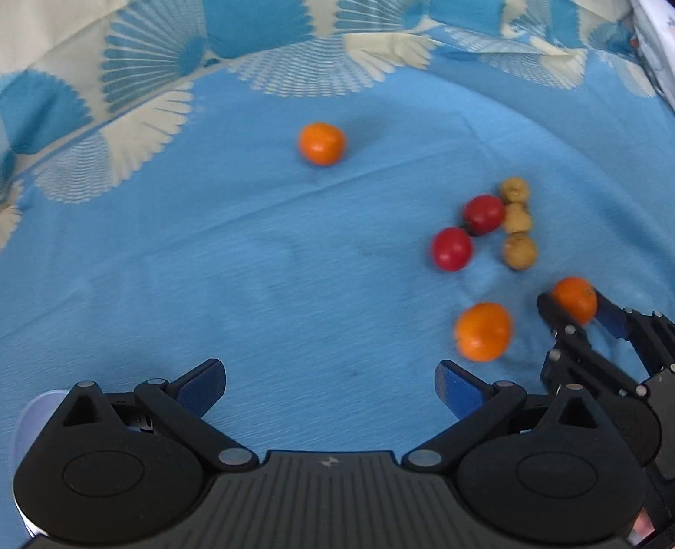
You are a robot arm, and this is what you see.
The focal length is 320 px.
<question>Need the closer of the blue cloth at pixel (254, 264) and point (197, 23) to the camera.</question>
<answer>The blue cloth at pixel (254, 264)</answer>
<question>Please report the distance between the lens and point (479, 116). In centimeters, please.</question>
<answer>Roughly 25.8 cm</answer>
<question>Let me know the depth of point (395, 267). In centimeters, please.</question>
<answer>Roughly 21.9 cm</answer>
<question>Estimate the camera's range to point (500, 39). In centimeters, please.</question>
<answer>Roughly 32.3 cm</answer>
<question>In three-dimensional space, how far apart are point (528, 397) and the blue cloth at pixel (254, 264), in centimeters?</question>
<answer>Roughly 19.0 cm</answer>
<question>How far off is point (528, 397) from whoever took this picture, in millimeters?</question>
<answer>Roughly 85 mm</answer>
